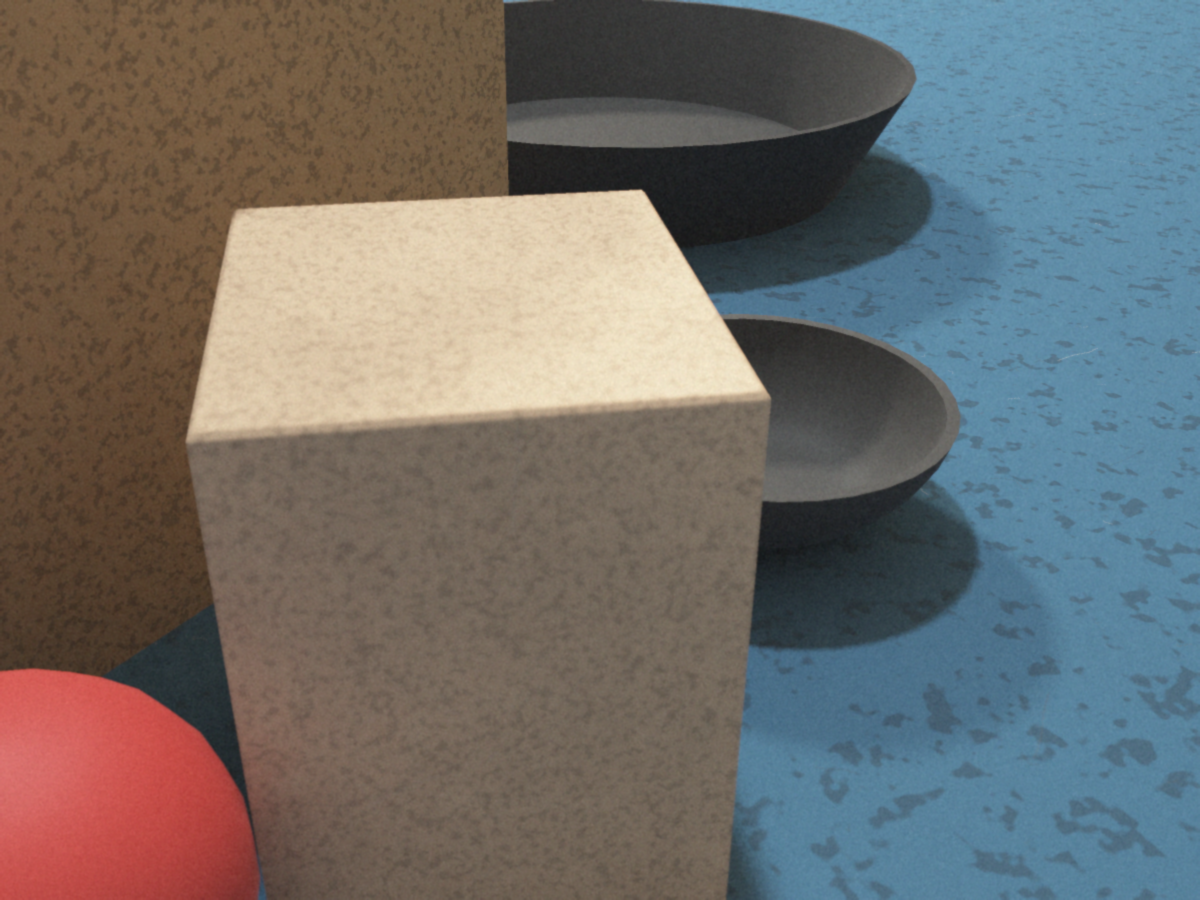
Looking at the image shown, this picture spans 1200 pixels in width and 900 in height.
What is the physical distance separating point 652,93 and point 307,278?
0.456m

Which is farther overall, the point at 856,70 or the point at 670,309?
the point at 856,70

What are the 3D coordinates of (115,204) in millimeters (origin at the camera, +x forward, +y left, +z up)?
(227, 86, 44)

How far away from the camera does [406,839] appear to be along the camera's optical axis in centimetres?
18.9

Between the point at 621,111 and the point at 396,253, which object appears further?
the point at 621,111

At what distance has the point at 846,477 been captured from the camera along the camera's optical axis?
31.8 cm

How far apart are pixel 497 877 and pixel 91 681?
0.067 m

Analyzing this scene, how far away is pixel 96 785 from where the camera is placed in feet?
0.515

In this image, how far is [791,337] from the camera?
0.340 m

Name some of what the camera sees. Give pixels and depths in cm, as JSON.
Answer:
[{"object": "box", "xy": [480, 548], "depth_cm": 16.5}]

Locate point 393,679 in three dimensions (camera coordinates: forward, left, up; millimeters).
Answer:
(174, 28, -31)

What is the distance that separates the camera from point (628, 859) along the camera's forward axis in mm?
200

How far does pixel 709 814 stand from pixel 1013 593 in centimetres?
11.7

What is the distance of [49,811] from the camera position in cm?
15.2

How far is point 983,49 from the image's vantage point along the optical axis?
731mm

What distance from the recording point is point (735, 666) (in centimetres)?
18.3

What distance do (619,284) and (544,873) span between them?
9.1 centimetres

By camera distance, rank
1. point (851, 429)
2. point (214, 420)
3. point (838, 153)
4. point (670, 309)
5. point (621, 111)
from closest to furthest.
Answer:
point (214, 420), point (670, 309), point (851, 429), point (838, 153), point (621, 111)
